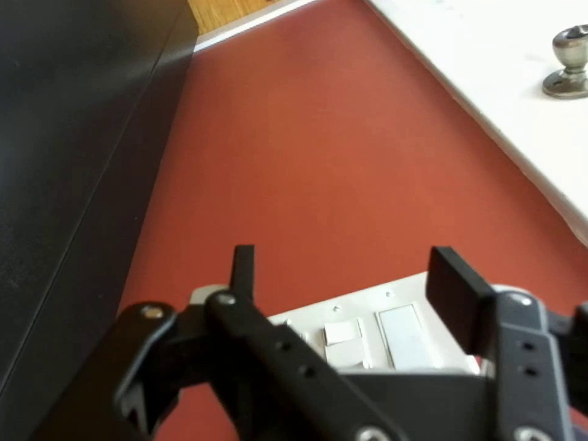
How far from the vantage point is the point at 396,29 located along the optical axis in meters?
0.822

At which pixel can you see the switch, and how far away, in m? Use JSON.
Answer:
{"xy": [372, 310], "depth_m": 0.361}

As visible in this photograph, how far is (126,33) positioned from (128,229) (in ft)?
1.249

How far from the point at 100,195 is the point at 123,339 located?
1.399 ft

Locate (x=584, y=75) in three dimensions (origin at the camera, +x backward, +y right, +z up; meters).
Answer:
(-0.493, 0.299, 0.151)

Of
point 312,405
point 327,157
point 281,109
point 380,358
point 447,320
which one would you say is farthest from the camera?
point 281,109

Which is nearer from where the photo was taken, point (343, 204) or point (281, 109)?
point (343, 204)

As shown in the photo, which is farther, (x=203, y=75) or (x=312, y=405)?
(x=203, y=75)

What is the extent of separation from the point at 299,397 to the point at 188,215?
0.505 metres

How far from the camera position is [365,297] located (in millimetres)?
373

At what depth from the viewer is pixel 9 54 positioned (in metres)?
0.397

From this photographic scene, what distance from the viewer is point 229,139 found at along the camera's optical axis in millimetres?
706

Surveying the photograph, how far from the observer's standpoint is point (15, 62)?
1.322 feet

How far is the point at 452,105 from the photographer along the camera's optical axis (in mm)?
574

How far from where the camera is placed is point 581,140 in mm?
437

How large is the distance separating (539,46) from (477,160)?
0.235 m

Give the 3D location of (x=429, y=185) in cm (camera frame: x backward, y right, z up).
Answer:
(-46.7, 13.6, 3.5)

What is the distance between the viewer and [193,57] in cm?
119.1
